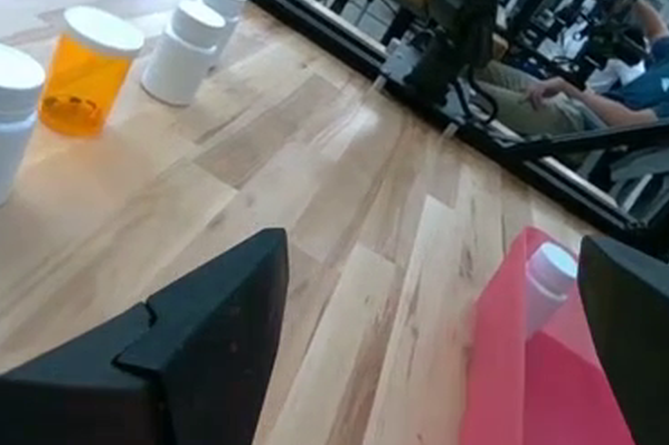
Suppose the picture is shown in a mirror. Does the smooth white bottle at (552, 268) then appear on the left? yes
If I pad the canvas so the white cap at (105, 33) ends up centred, which side needs no padding, right or left? right
Scanning the image from left to right, is the smooth white bottle at (552, 268) passed before the white cap at (105, 33)? no
